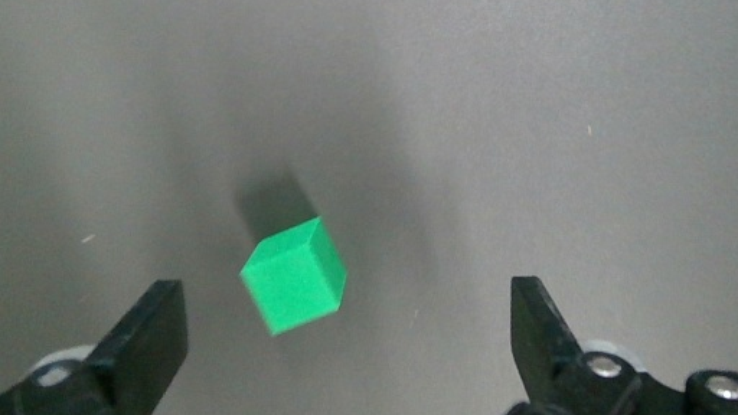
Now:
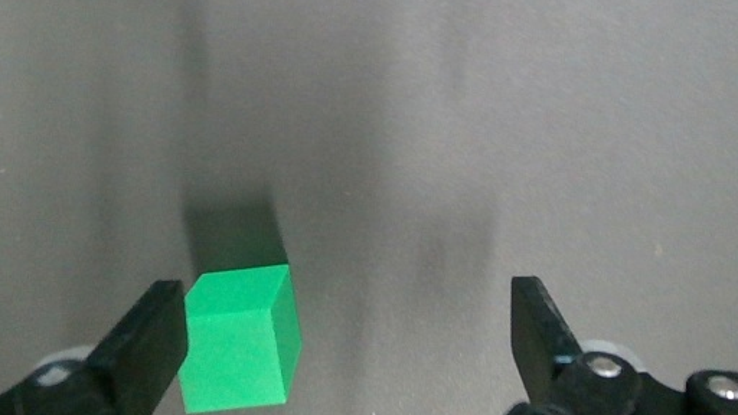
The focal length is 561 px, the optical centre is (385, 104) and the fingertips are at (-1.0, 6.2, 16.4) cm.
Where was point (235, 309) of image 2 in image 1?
[284, 250]
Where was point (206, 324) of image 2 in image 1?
[266, 265]
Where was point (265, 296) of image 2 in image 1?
[305, 237]
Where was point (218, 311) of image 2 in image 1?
[273, 255]
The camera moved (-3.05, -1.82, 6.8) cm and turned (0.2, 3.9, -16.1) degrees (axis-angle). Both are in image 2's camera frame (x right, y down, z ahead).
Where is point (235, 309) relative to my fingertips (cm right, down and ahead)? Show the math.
Match in image 1: (284, 250)
Lens distortion: small
Corrected for the turn = (284, 250) rotated by (-0.2, -3.9, 16.1) degrees = (207, 215)
Parallax in y = 215 - 309 = -94 px
Pixels from centre = 215 - 104 = 111 px
Depth = (focal length * move down - pixels from centre * move ahead) / parallax = (561 * (-1.82) - 111 * 6.8) / (-94) = (-1021.02 - 754.8) / (-94) = -1775.82 / (-94) = 18.9 cm
Right of the camera = (x - centre x) * depth / focal length = (235 - 385) * 18.9 / 561 = -5.1 cm
Down from the camera = (y - centre y) * depth / focal length = (309 - 104) * 18.9 / 561 = 6.9 cm
From the fingertips = (right, down, depth) - fingertips = (-5.1, 6.9, 18.9) - (-1.0, 6.2, 16.4) = (-4.1, 0.7, 2.5) cm
If I closed now, would that point be between the fingertips? no
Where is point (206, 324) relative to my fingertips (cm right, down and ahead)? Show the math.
Match in image 1: (266, 265)
Lens distortion: small
Corrected for the turn = (266, 265) rotated by (-0.2, -3.9, 16.1) degrees = (184, 225)
Parallax in y = 225 - 324 = -99 px
Pixels from centre = 225 - 104 = 121 px
Depth = (focal length * move down - pixels from centre * move ahead) / parallax = (561 * (-1.82) - 121 * 6.8) / (-99) = (-1021.02 - 822.8) / (-99) = -1843.82 / (-99) = 18.6 cm
Right of the camera = (x - centre x) * depth / focal length = (206 - 385) * 18.6 / 561 = -5.9 cm
Down from the camera = (y - centre y) * depth / focal length = (324 - 104) * 18.6 / 561 = 7.3 cm
From the fingertips = (right, down, depth) - fingertips = (-5.9, 7.3, 18.6) - (-1.0, 6.2, 16.4) = (-4.9, 1.1, 2.2) cm
If I closed now, would that point be between the fingertips? no
